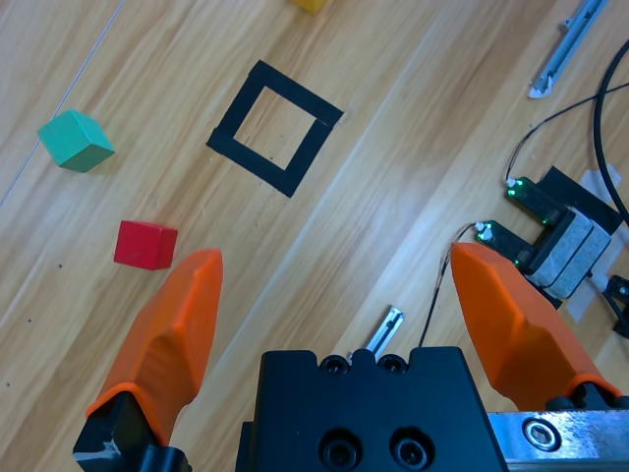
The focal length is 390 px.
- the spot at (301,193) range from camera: 391 mm
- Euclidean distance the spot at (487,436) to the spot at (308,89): 376 mm
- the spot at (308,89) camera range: 390 mm
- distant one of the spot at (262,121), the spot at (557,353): the spot at (262,121)
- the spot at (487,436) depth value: 63 mm
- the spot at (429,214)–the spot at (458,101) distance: 117 mm
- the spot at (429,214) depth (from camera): 386 mm
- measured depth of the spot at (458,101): 384 mm
